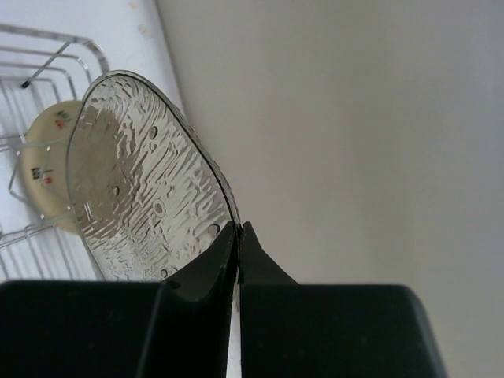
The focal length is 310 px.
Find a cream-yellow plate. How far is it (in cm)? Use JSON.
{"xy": [44, 151], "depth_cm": 34.7}
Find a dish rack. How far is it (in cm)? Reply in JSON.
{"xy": [46, 247], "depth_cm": 37.0}
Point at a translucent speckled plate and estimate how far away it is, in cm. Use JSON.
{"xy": [153, 201], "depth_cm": 19.3}
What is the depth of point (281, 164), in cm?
58.0
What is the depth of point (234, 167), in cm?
63.0
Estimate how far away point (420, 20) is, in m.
0.419
